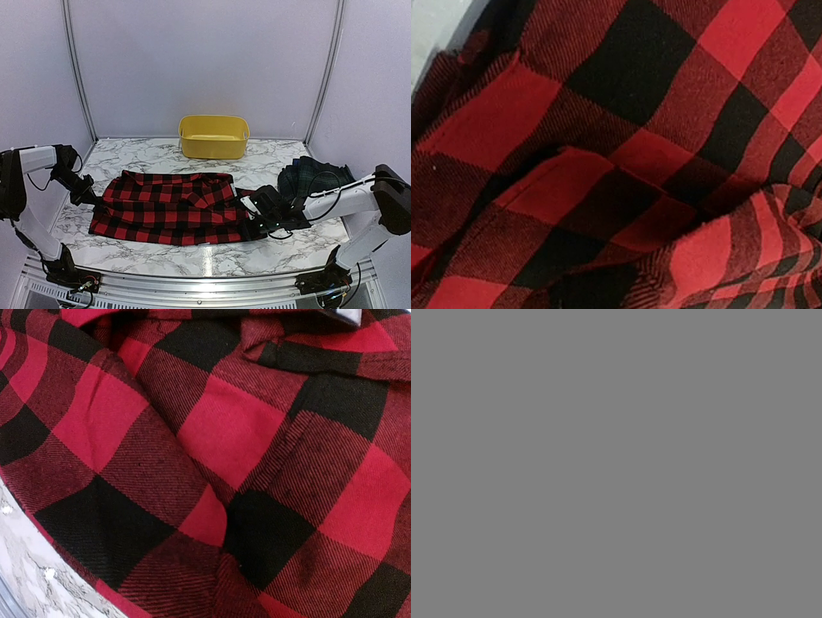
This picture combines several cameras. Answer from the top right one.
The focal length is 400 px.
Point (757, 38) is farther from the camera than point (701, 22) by 23 millimetres.
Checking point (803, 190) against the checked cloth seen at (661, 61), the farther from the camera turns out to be point (803, 190).
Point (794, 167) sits 264 millimetres from the camera.
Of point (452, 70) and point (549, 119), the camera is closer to point (452, 70).
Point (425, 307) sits 145 millimetres from the camera.
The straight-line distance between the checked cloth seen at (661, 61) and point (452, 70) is 74 millimetres.
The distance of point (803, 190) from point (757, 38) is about 163 millimetres.
